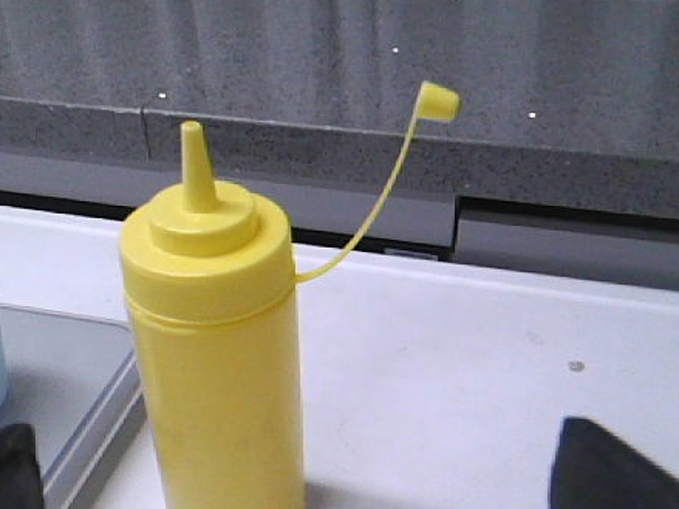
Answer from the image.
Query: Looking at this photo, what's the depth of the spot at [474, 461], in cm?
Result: approximately 39.0 cm
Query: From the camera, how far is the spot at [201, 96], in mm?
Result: approximately 560 mm
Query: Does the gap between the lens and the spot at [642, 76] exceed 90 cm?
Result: nope
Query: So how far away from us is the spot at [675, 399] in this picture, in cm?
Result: approximately 42.7 cm
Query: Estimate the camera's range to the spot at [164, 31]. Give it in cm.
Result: approximately 69.7 cm
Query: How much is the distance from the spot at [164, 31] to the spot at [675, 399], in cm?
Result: approximately 52.0 cm
